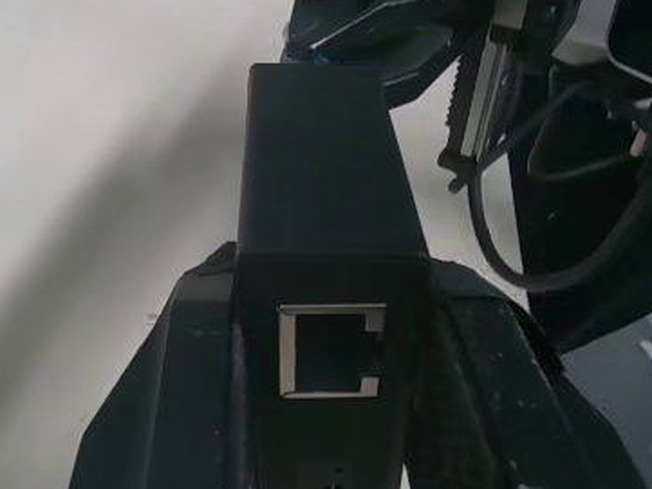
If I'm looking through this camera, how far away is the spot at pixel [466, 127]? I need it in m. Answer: Around 0.201 m.
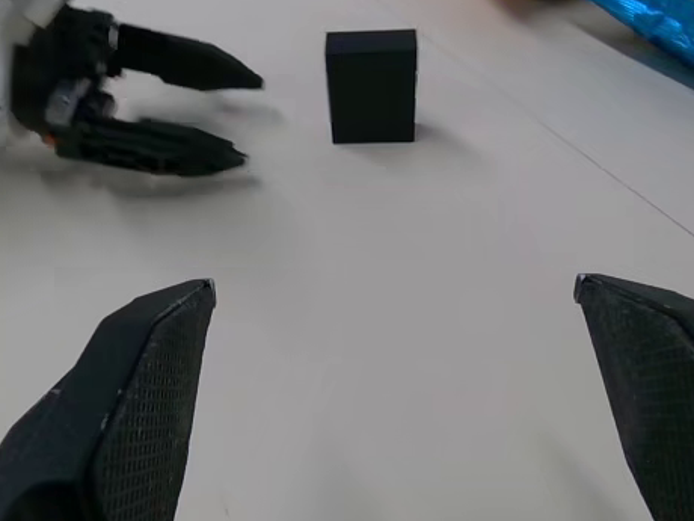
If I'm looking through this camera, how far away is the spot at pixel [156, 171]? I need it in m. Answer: Around 0.283 m.
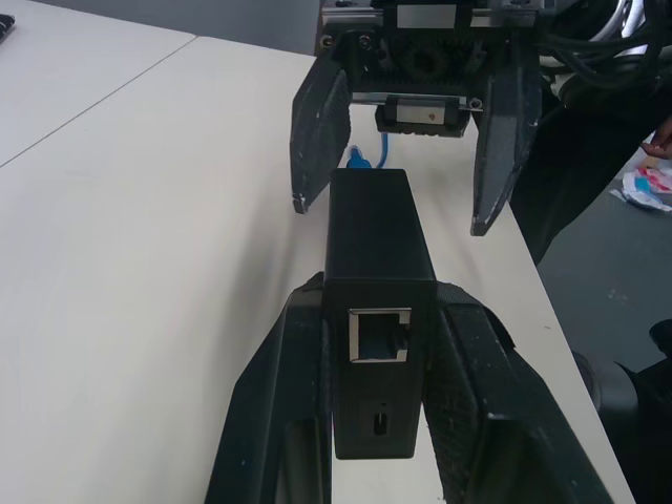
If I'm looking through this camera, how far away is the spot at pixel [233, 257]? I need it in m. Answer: Around 0.248 m.
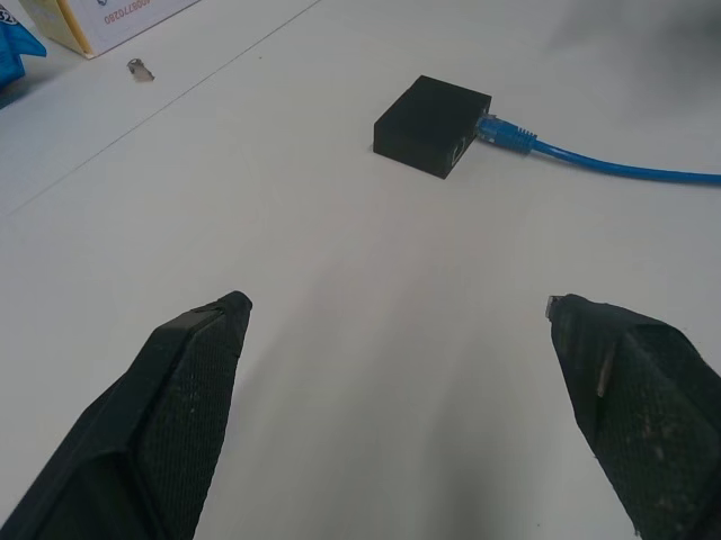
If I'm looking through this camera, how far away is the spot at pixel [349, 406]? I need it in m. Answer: Around 0.159 m.
